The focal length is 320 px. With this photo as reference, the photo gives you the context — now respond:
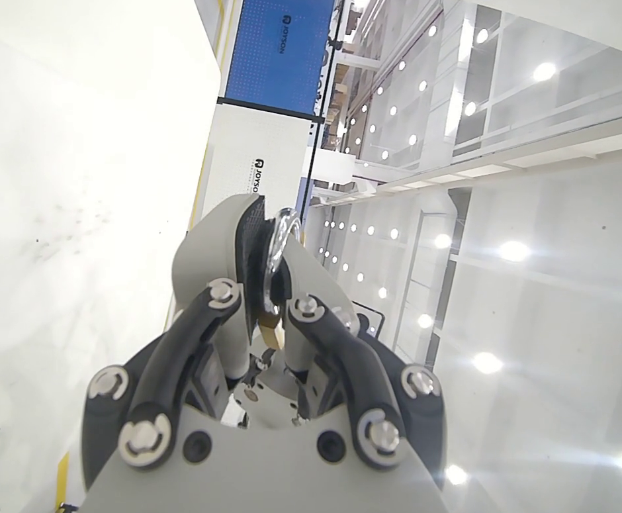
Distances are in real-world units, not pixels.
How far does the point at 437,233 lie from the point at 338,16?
693.4cm

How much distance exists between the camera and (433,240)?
895.1cm

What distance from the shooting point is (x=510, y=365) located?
6.882 meters

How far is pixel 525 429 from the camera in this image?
645.1 cm

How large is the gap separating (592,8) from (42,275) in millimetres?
4277

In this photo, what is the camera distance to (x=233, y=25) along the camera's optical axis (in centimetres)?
272.9

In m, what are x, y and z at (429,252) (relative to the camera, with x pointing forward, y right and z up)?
(8.999, 3.203, 0.123)

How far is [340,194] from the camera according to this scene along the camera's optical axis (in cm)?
1021.9

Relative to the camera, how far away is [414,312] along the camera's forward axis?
366.47 inches

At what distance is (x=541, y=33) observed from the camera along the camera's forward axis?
589.9cm

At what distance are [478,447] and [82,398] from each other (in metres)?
8.793

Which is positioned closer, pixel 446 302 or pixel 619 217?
pixel 619 217

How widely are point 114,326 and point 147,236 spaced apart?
0.129 meters

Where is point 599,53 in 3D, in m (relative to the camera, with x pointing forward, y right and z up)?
(5.051, 4.794, 3.311)

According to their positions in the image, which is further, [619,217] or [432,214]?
[432,214]

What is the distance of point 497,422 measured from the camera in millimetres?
6967

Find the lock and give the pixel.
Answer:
(272, 337)

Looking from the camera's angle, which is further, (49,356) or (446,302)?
(446,302)
